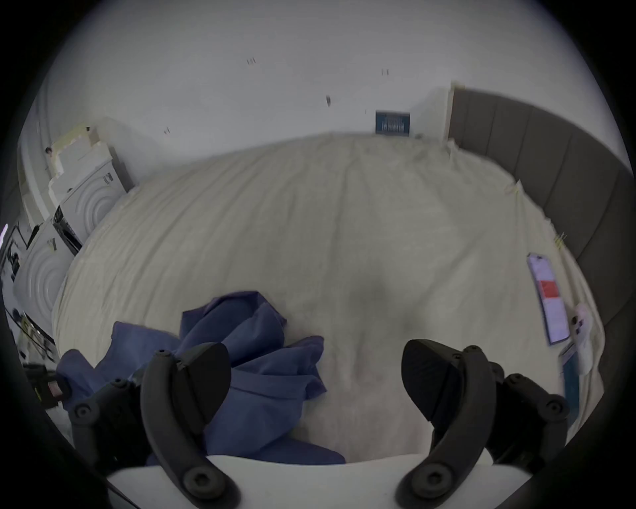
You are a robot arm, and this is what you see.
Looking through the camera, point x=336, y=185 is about 37.9 centimeters away.
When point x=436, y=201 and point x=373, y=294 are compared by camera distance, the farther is point x=436, y=201.
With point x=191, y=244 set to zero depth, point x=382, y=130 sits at 45.4 centimeters.
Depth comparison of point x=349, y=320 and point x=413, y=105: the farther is point x=413, y=105.
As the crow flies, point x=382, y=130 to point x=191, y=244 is 92.7 centimeters.
